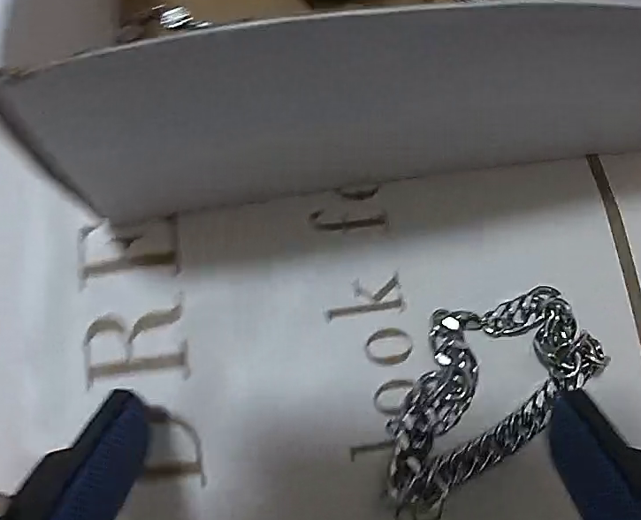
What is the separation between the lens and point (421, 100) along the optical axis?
0.344 ft

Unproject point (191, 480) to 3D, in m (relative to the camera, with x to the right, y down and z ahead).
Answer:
(-0.031, 0.053, 0.121)

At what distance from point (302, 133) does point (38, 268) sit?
8.2 centimetres

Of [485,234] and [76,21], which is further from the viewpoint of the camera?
[485,234]

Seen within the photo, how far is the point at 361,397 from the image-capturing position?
0.13 metres

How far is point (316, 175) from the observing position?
13.2 centimetres

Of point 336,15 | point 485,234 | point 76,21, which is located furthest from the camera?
point 485,234

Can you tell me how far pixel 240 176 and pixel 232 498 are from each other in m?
0.08

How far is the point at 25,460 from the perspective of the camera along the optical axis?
11.9 centimetres

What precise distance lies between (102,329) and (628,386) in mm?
141

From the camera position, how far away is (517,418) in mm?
126

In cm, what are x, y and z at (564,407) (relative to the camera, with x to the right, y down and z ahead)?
(5.0, 3.1, 10.1)

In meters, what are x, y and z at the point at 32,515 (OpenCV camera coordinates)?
(-0.045, 0.039, 0.068)

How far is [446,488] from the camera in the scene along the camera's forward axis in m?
0.12

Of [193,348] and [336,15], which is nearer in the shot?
[336,15]

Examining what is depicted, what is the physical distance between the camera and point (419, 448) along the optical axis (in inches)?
4.89

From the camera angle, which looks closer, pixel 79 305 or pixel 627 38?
pixel 627 38

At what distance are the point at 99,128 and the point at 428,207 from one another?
0.285 ft

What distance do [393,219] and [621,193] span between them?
7.3cm

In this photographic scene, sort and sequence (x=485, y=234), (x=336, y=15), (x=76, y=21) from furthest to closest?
(x=485, y=234) > (x=76, y=21) > (x=336, y=15)

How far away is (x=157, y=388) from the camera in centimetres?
12.7

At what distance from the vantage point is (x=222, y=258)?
13.7 cm

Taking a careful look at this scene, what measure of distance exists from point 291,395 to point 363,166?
0.06 m
